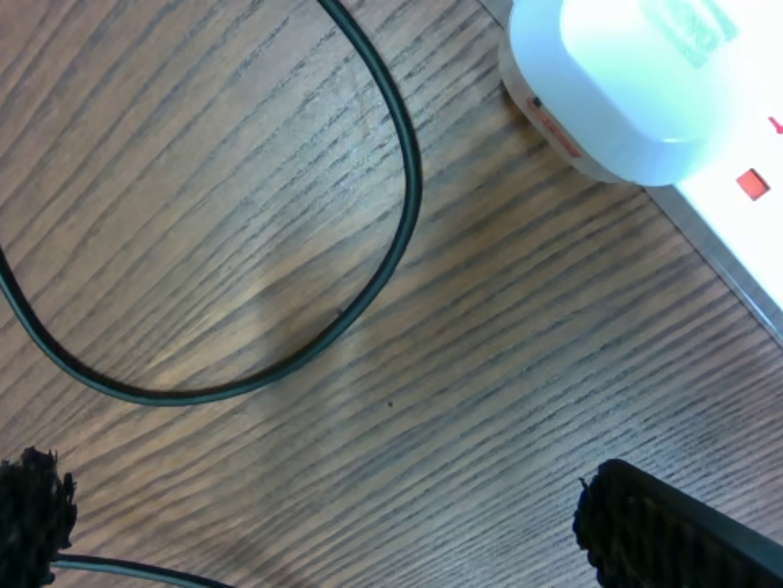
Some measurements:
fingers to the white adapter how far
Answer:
9.4 cm
